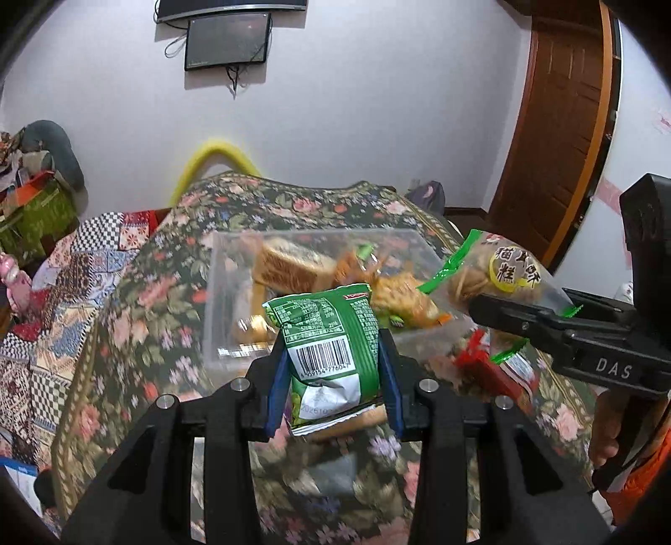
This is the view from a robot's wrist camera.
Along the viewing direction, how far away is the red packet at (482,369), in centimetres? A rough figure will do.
The z-distance from the camera to the red packet at (482,369) is 23 cm.

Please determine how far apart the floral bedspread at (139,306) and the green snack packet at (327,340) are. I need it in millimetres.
A string stretched from the floral bedspread at (139,306) to the green snack packet at (327,340) would measure 297 mm.

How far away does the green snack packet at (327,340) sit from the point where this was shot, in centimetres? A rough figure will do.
The z-distance from the camera to the green snack packet at (327,340) is 10 cm.

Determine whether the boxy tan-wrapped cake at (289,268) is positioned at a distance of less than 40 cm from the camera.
yes

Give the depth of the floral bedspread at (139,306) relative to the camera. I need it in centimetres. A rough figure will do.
The depth of the floral bedspread at (139,306) is 26 cm.

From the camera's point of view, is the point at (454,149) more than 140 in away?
no

